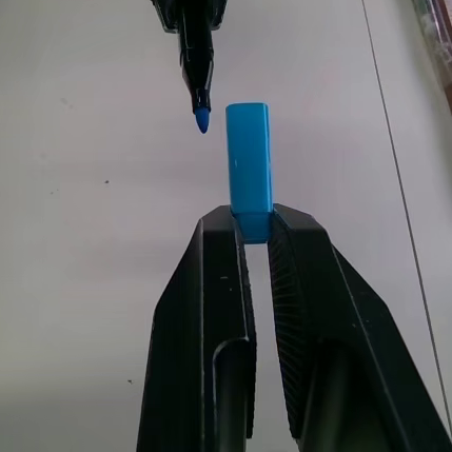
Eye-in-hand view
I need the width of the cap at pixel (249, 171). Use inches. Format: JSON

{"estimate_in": 0.4}

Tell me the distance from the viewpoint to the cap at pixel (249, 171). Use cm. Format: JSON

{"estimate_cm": 9.9}

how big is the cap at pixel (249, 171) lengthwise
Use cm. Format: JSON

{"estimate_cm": 3.5}

